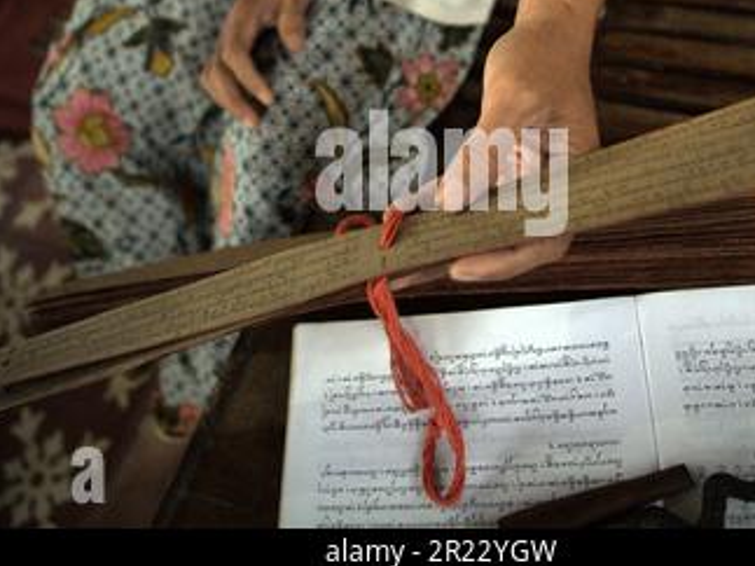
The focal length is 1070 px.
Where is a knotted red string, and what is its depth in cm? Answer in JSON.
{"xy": [414, 370], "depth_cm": 60.7}
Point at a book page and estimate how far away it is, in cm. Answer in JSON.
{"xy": [496, 394], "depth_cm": 61.0}
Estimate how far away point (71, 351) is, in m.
0.640
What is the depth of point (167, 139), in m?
0.784
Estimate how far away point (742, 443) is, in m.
0.574
